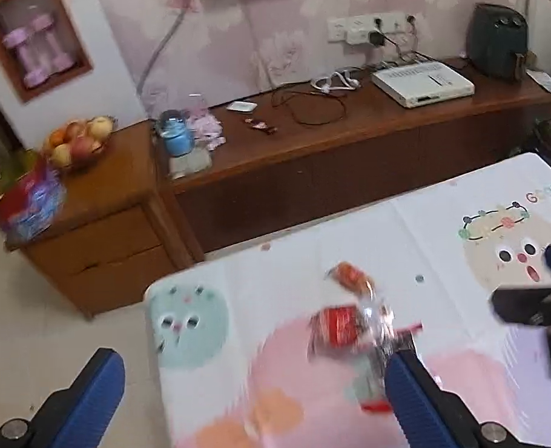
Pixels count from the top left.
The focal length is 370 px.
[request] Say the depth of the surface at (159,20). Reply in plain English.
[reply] Roughly 107.8 cm from the viewpoint.
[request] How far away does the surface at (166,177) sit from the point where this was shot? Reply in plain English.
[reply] That's 112.1 cm.
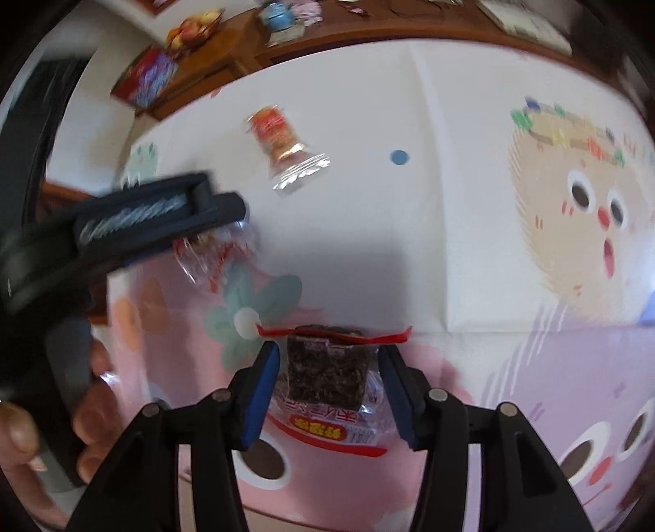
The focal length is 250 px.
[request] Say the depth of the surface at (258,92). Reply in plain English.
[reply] Roughly 15.8 cm from the viewpoint.
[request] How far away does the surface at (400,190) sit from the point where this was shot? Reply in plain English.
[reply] That's 12.4 cm.
